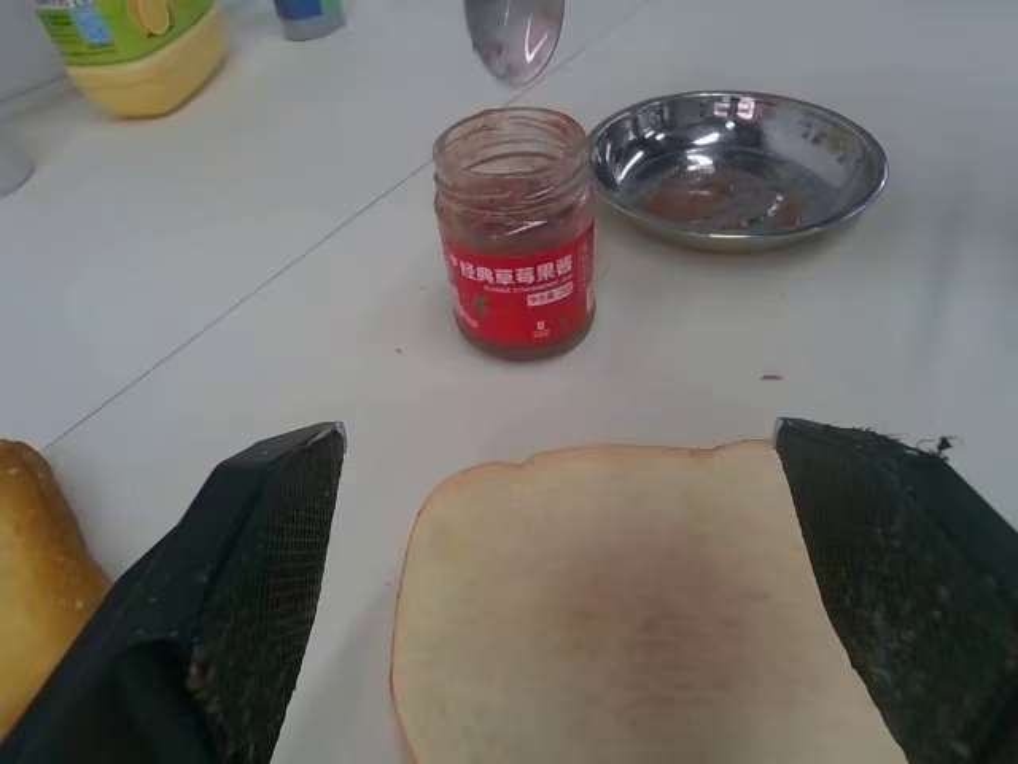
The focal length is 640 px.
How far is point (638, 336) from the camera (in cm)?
25.1
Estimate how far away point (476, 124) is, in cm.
21.8
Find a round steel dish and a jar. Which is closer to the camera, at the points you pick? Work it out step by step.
Round steel dish: pixel (716, 171), depth: about 32.8 cm
Jar: pixel (514, 194), depth: about 19.6 cm
Comparison: 19.6 < 32.8
Closer: jar
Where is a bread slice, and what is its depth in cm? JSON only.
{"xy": [610, 605], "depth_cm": 16.4}
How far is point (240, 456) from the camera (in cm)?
8.0
